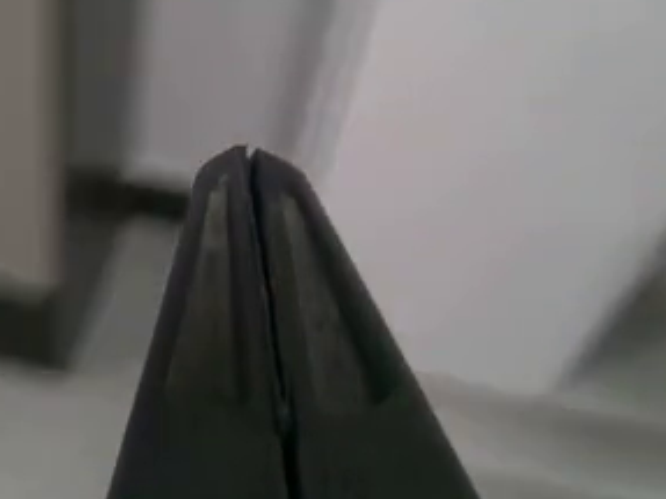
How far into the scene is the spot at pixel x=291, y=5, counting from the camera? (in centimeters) 62
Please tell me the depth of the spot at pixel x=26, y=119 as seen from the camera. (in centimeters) 42
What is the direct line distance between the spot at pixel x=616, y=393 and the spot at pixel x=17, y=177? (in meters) 0.46
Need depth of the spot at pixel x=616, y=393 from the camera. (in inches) 24
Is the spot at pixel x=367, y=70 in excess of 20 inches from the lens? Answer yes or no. No.
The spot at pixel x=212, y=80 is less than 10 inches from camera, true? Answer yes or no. No.
